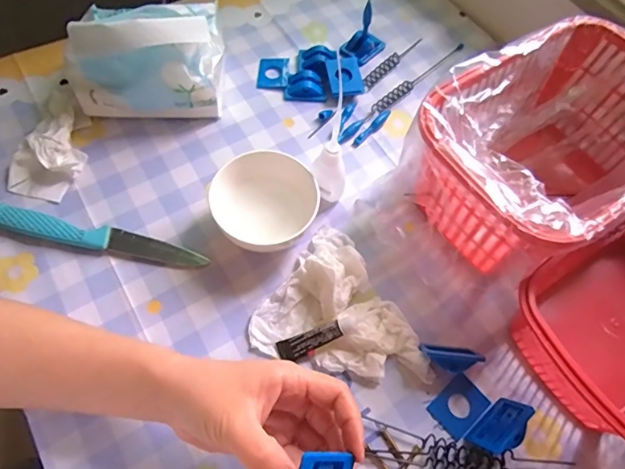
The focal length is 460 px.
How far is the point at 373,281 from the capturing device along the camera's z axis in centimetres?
39.6

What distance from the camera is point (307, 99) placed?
1.580ft

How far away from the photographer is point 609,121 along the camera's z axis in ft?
1.42

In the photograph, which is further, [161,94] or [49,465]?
[161,94]

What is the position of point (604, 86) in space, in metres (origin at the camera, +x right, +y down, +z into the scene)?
(0.270, -0.137, 0.422)

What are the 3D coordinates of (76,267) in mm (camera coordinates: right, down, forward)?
(-196, 27, 384)

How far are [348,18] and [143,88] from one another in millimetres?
263

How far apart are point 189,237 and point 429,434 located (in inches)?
9.95

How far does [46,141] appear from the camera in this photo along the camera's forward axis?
0.41 m

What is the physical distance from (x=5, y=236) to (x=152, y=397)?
22.1 cm

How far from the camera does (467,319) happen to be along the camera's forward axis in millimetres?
387

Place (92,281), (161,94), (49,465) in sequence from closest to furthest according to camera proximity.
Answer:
(49,465) < (92,281) < (161,94)

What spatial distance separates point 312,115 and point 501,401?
0.31m

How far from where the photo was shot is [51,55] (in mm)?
498

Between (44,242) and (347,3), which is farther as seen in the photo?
(347,3)

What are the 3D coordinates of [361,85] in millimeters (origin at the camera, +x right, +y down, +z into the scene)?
(52, -157, 484)

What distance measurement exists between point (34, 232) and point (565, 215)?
16.18 inches

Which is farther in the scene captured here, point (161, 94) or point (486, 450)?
point (161, 94)

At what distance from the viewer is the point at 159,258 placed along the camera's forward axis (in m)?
0.39

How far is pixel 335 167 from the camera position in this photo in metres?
0.39

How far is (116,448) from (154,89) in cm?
30.1

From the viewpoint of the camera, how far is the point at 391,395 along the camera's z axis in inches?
14.03

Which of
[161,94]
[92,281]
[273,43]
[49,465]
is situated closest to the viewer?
[49,465]
